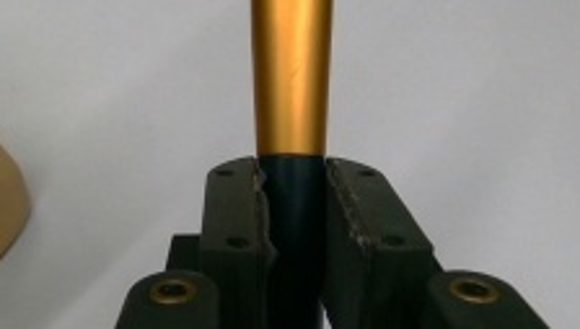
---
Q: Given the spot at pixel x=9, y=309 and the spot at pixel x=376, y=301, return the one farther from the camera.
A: The spot at pixel x=9, y=309
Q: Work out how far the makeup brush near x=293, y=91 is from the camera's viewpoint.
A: About 8.9 centimeters
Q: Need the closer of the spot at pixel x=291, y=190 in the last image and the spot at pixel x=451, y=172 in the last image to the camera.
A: The spot at pixel x=291, y=190 in the last image
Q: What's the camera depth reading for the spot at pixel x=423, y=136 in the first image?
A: About 22.6 centimeters
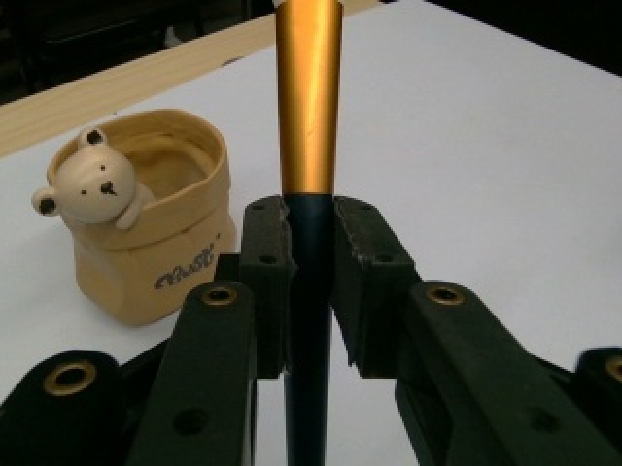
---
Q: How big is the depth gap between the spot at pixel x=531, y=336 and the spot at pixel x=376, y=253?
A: About 15.0 centimeters
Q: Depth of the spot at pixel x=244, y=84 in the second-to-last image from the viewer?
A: About 23.5 centimeters
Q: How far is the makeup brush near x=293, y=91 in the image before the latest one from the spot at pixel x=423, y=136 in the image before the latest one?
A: About 14.7 centimeters
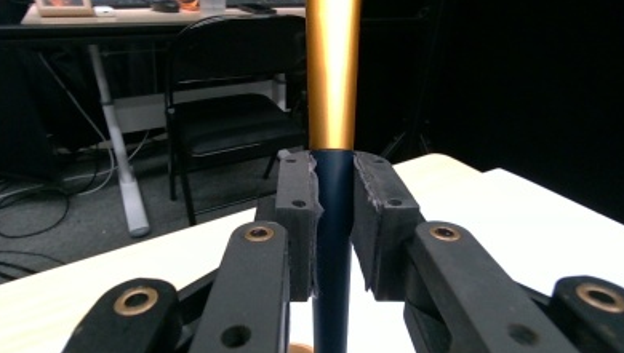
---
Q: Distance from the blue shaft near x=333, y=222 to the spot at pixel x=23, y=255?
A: About 147.2 centimeters
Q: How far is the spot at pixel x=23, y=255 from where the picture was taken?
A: About 115.6 centimeters
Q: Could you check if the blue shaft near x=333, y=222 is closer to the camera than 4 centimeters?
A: No
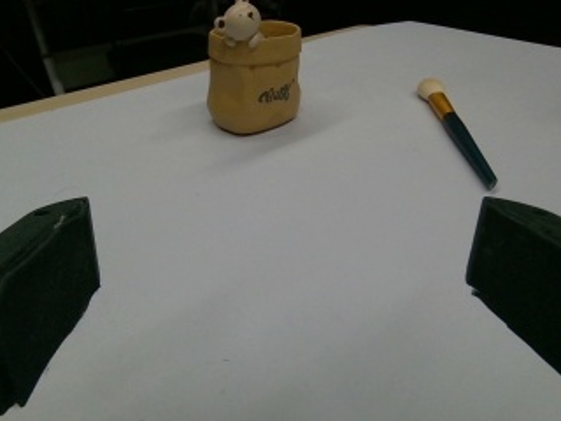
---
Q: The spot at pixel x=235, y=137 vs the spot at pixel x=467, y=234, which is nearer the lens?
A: The spot at pixel x=467, y=234
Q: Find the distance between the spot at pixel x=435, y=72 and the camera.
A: About 45.8 centimeters
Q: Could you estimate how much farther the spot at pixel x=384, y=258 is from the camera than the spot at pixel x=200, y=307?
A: About 3.0 centimeters
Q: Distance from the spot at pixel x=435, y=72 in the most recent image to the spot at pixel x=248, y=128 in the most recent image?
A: About 26.7 centimeters
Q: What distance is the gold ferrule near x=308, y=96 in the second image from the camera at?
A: About 8.7 centimeters
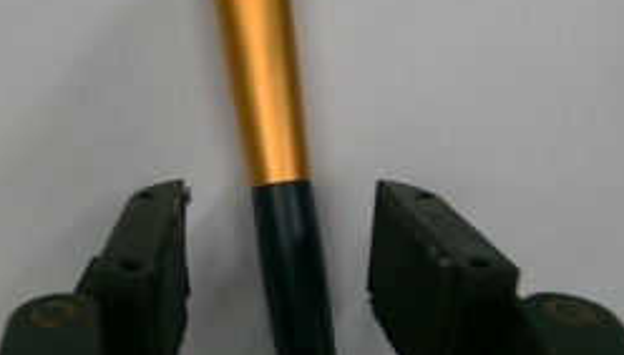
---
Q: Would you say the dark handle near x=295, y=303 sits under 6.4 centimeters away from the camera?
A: No
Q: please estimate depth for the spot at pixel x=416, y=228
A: About 8.6 centimeters
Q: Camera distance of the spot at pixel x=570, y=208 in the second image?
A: About 29.7 centimeters
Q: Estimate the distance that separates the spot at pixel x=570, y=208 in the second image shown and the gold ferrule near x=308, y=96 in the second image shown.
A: About 27.4 centimeters
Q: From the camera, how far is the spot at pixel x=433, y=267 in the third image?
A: About 6.5 centimeters
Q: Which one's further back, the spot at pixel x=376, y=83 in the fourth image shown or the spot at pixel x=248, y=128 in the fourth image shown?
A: The spot at pixel x=376, y=83 in the fourth image shown
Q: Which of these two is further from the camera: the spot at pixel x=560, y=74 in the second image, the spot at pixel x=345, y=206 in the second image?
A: The spot at pixel x=560, y=74 in the second image
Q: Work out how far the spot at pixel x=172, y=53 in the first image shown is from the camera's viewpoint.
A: About 24.2 centimeters
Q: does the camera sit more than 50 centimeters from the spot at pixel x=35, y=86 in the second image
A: Yes
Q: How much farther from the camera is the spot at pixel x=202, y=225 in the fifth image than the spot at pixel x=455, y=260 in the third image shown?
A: 5.2 centimeters
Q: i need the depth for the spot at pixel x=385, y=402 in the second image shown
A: About 19.8 centimeters
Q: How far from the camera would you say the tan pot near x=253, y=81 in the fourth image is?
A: About 30.2 centimeters
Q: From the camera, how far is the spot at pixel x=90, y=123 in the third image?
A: About 148.2 centimeters
